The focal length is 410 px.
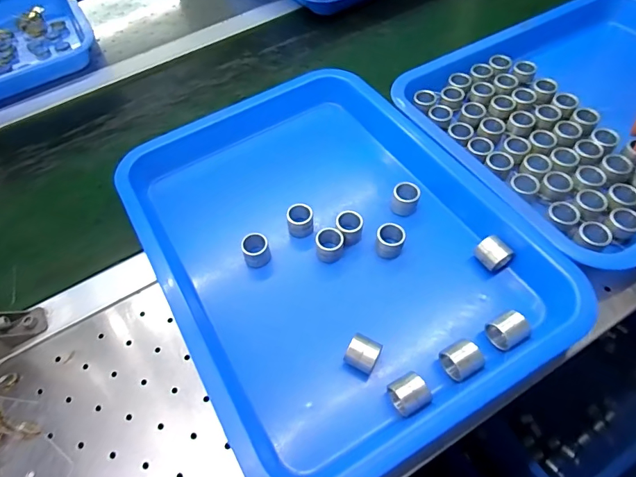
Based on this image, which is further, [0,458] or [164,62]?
[164,62]

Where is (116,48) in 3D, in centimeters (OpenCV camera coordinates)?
(-30.7, -28.8, 60.7)

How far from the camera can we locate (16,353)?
0.34m

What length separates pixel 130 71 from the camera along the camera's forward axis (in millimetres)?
577

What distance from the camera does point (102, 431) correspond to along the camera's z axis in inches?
12.29

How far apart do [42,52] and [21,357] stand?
48.6cm

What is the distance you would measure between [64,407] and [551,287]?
1.335 feet

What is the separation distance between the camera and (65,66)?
57.2cm

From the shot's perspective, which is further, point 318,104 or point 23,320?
point 318,104

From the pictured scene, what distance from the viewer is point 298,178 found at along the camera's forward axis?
20.24 inches

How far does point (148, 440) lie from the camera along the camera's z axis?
309mm

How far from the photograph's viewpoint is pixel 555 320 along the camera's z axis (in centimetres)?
33.8

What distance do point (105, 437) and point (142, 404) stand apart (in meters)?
0.04

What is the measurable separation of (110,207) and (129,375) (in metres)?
0.20

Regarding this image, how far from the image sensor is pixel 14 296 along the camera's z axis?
38.2 cm

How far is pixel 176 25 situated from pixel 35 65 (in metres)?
0.22

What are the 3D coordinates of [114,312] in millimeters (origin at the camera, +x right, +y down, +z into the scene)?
(-187, 67, 365)

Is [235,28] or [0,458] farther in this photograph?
[235,28]

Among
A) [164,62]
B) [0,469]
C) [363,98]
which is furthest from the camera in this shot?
[164,62]

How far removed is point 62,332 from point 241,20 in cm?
51.8

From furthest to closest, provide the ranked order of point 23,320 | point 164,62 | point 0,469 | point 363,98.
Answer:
point 164,62, point 363,98, point 23,320, point 0,469

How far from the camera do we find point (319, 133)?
1.648 feet

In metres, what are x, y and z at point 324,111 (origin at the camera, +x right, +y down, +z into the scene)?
(0.006, -0.150, 0.494)
